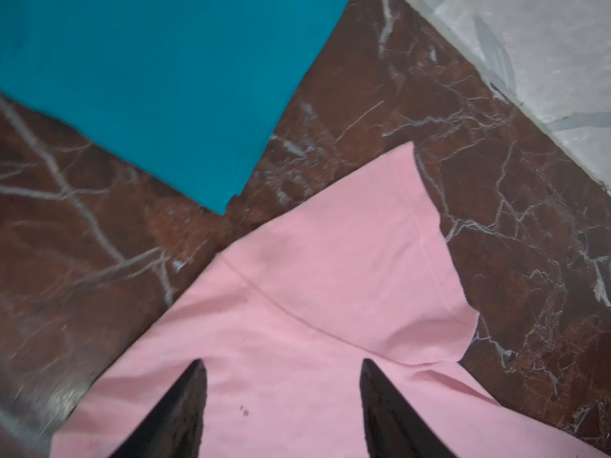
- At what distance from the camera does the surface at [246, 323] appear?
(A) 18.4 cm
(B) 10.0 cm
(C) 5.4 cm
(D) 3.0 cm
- A
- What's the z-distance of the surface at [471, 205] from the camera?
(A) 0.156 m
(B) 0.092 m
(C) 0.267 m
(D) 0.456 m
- C
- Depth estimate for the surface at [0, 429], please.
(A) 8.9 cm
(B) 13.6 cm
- B
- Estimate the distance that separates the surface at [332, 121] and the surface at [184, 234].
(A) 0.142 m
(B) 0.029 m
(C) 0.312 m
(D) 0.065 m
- A
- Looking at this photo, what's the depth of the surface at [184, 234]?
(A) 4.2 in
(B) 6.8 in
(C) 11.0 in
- B
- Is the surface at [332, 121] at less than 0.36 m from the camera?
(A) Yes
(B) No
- A
